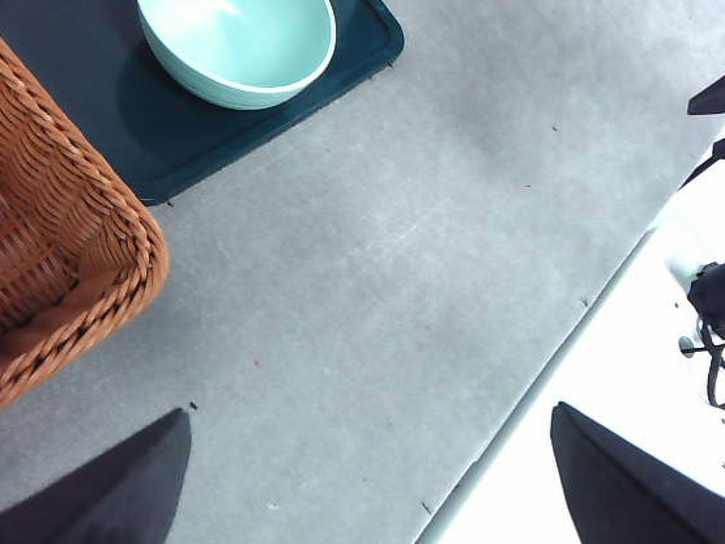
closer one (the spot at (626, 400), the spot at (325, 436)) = The spot at (325, 436)
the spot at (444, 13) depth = 0.519 m
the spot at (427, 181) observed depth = 0.455 m
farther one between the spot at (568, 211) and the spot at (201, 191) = The spot at (568, 211)
